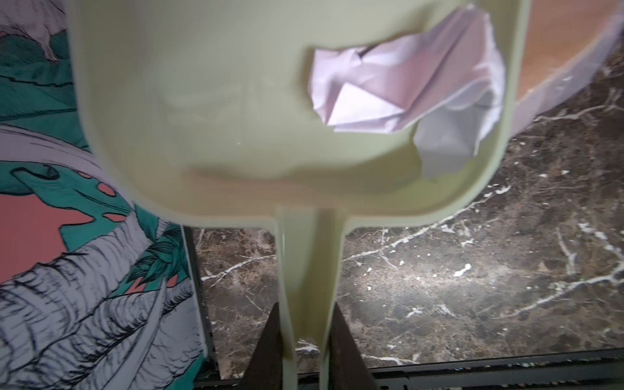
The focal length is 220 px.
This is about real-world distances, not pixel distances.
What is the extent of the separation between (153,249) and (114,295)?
95 mm

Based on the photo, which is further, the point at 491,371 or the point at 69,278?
the point at 491,371

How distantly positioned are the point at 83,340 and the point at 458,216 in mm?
570

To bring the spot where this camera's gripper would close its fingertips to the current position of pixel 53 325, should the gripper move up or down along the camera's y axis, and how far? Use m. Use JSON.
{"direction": "down", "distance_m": 0.106}

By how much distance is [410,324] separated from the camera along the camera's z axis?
0.375 meters

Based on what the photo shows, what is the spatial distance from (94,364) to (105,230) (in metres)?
0.172

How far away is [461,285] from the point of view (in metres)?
0.360

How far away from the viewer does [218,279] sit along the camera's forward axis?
0.434 m

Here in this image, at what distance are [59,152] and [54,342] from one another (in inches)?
9.01

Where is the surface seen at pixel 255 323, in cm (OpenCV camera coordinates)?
(-9.6, 24.4, 42.3)

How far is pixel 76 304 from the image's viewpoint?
11.48 inches

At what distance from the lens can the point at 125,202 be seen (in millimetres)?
385

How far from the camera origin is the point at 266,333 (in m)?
0.074

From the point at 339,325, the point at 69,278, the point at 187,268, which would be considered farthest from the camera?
the point at 187,268

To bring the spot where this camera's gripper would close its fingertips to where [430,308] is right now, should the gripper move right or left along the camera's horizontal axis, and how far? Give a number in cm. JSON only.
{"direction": "right", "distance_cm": 21.1}

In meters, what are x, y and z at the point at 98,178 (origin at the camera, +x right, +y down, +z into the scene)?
(-0.331, -0.015, 0.349)

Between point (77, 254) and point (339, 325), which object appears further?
point (77, 254)

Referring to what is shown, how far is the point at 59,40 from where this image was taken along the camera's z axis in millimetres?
335

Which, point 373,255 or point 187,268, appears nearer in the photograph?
point 373,255

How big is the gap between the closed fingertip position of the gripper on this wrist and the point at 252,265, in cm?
35.4

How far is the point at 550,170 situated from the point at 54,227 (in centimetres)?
70.7

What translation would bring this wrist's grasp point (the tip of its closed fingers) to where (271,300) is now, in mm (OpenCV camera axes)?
(-64, 147, 322)

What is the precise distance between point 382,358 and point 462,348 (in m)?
0.131

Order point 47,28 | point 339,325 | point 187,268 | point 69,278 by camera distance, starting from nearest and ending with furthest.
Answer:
1. point 339,325
2. point 69,278
3. point 47,28
4. point 187,268

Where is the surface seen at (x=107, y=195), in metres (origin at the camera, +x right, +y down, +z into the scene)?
(-0.324, 0.011, 0.358)

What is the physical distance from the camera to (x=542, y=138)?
334 mm

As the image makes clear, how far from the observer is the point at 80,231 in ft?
1.026
